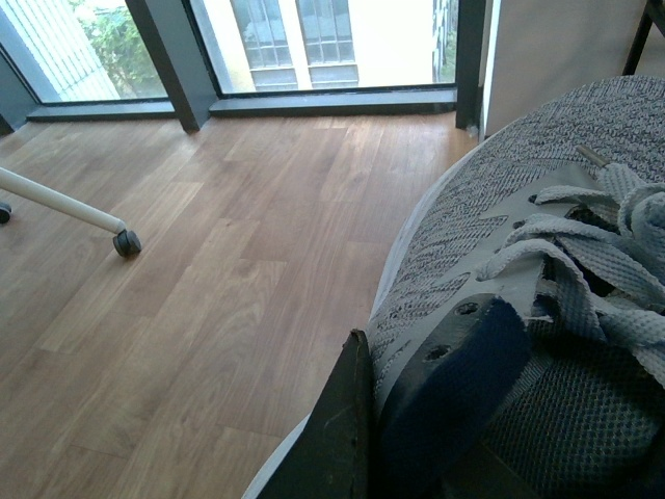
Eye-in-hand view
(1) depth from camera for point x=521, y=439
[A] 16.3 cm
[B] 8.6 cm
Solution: [B] 8.6 cm
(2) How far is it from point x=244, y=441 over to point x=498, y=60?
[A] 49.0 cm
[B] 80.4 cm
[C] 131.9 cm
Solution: [B] 80.4 cm
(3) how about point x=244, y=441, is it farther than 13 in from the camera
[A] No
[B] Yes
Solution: [B] Yes
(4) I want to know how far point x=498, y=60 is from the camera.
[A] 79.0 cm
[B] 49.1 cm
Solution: [A] 79.0 cm
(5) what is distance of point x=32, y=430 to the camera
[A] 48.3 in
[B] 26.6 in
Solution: [B] 26.6 in
